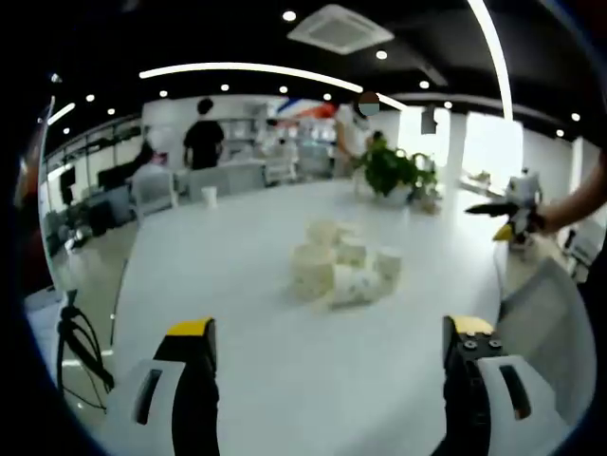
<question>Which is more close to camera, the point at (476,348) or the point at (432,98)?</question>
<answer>point at (476,348)</answer>
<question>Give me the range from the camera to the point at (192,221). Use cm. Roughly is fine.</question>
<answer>68</answer>
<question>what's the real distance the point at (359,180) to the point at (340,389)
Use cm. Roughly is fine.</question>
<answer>93</answer>
